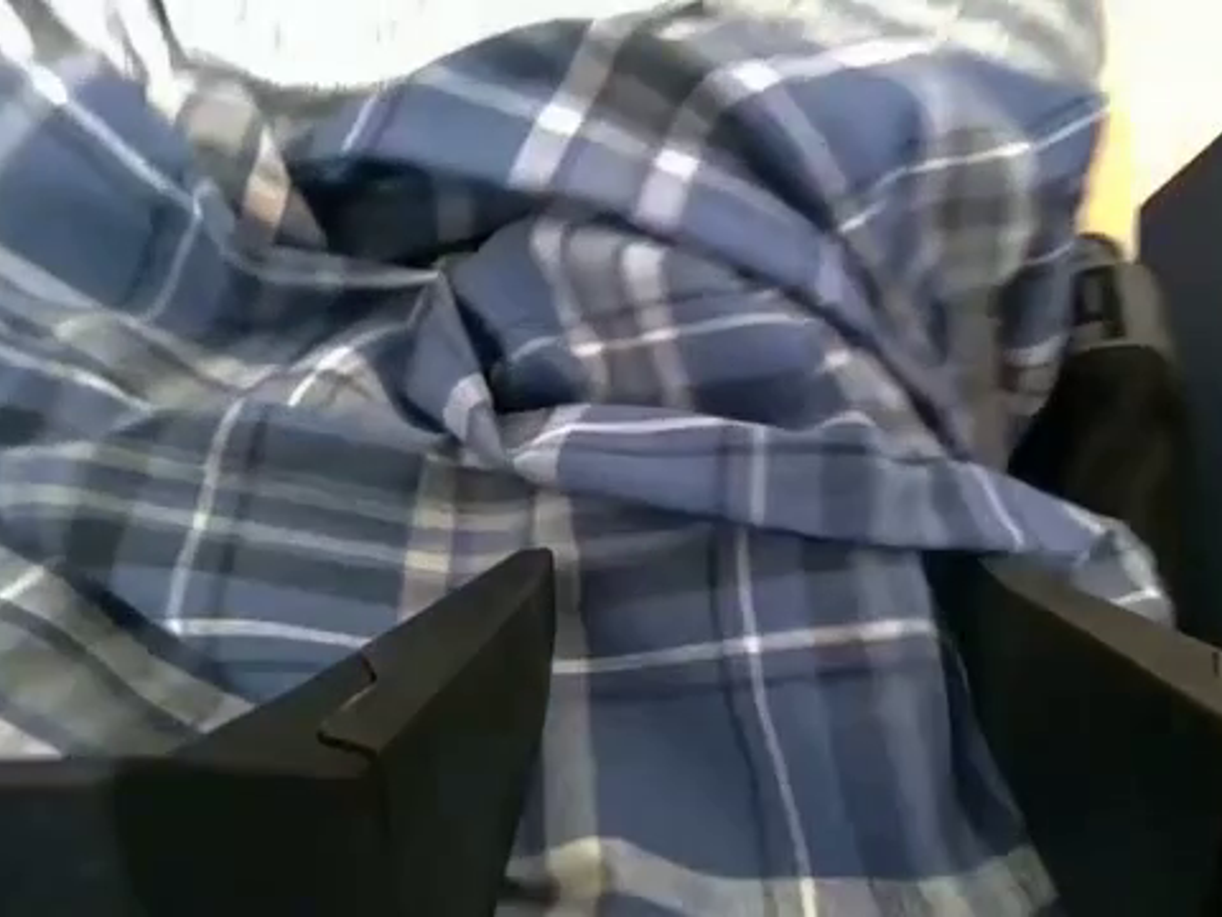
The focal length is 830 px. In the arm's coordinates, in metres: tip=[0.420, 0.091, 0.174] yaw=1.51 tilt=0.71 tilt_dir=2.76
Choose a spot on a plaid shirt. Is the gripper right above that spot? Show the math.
Plaid shirt: at (630, 459)
Where the gripper would land: (760, 599)
Offset right in the picture ≈ -0.018 m
Offset up in the picture ≈ 0.018 m
Picture right, in the arm's axes = (cos(yaw), sin(yaw)) = (cos(1.51), sin(1.51)) = (0.061, 0.998)
Picture up, in the arm's axes = (-sin(yaw), cos(yaw)) = (-0.998, 0.061)
Move = offset right · picture right + offset up · picture up = -0.018 · (0.061, 0.998) + 0.018 · (-0.998, 0.061) = (-0.019, -0.017) m
Goal = tip + move = (0.420, 0.091) + (-0.019, -0.017) = (0.401, 0.074) m
Distance to move = √((-0.019)² + (-0.017)²) = 0.025 m
Lined up (within 0.02 m)? 0.025 ≥ 0.02, so no
